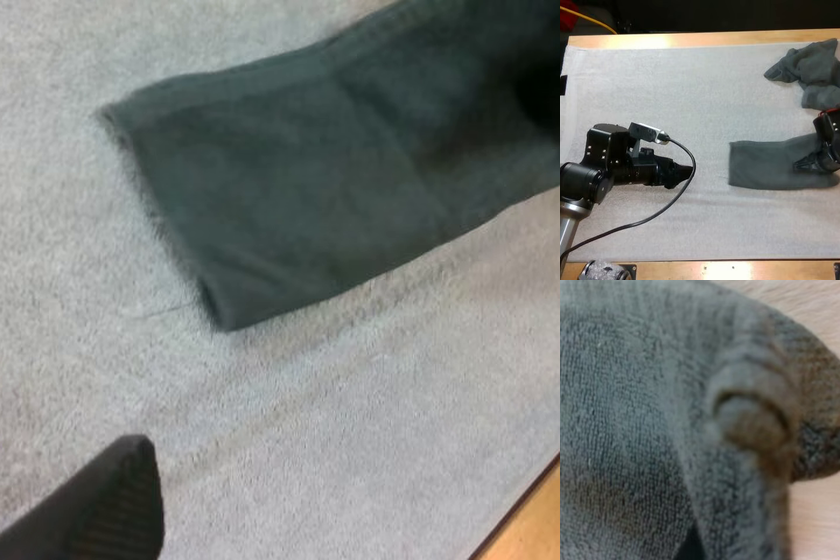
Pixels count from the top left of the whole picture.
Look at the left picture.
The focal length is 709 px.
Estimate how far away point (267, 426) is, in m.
0.351
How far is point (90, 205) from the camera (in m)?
0.326
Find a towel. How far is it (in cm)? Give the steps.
Location: (320, 174)
Opposite edges: (344, 29), (421, 253)
Apparent span = √((421 − 344)² + (253 − 29)²) = 237 px
Physical span ≈ 14.4 cm
Distance = focal length × physical span ÷ apparent span = 709 × 14.4 ÷ 237 = 43.1 cm
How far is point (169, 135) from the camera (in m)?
0.355
